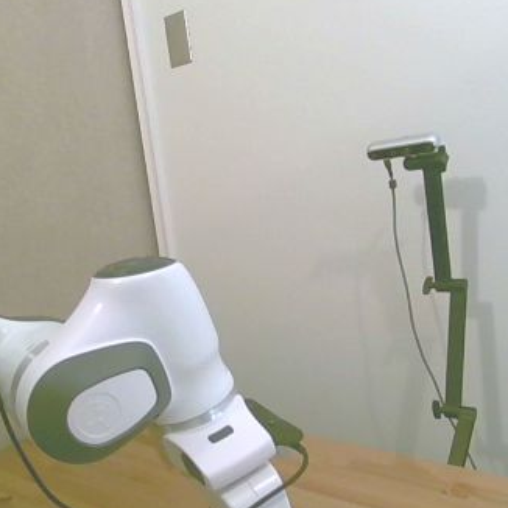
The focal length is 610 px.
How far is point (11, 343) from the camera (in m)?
0.526
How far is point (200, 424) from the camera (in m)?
0.502
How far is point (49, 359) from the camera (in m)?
0.449
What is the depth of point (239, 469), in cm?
47.3
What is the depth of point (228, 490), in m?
0.479
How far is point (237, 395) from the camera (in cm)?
52.7
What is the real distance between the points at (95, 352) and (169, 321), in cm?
6.2
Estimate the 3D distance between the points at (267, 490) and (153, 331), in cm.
15.3
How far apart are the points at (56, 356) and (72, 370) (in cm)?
2.0
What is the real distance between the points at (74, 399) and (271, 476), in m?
0.167
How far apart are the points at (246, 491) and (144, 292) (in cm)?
17.4
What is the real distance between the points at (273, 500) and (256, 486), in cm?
1.8
